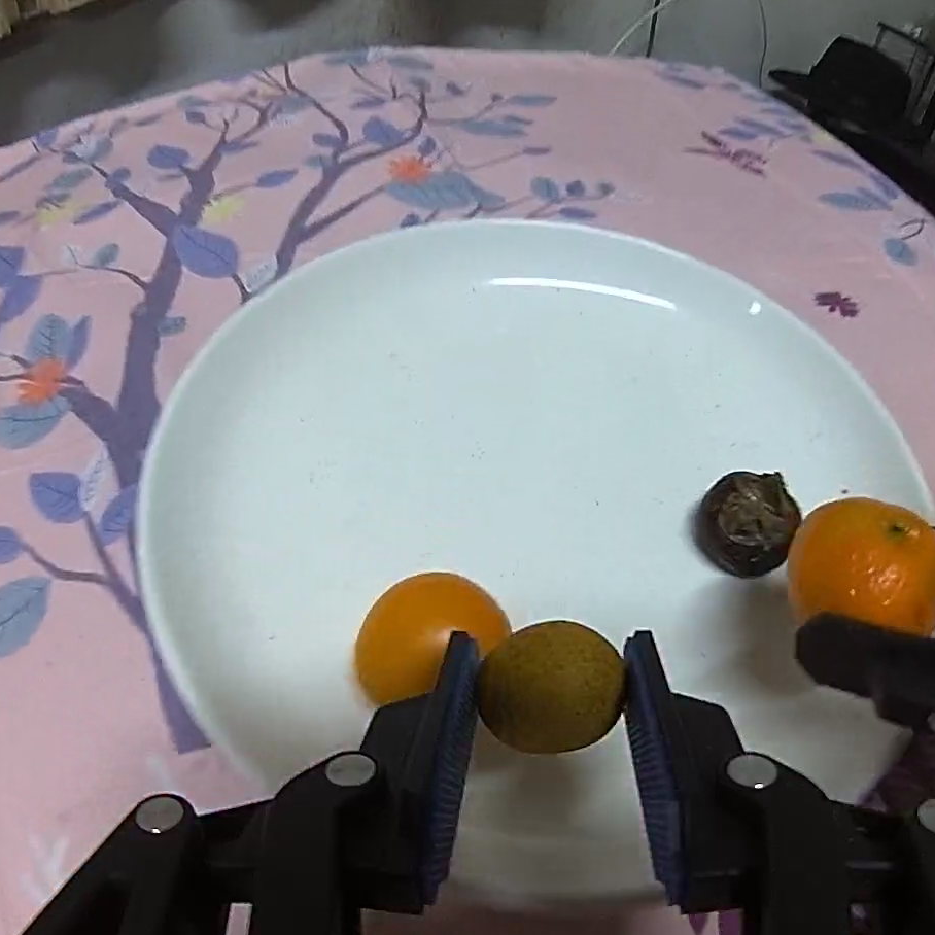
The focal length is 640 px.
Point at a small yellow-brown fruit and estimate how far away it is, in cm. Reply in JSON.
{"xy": [550, 687], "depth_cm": 10.9}
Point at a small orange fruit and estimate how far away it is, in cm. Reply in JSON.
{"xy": [414, 628], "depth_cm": 13.9}
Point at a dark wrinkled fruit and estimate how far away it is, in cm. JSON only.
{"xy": [749, 522], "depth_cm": 19.0}
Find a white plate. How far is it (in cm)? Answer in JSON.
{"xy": [455, 396], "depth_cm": 22.8}
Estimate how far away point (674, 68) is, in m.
0.55
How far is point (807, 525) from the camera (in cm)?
14.7
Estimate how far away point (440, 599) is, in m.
0.14
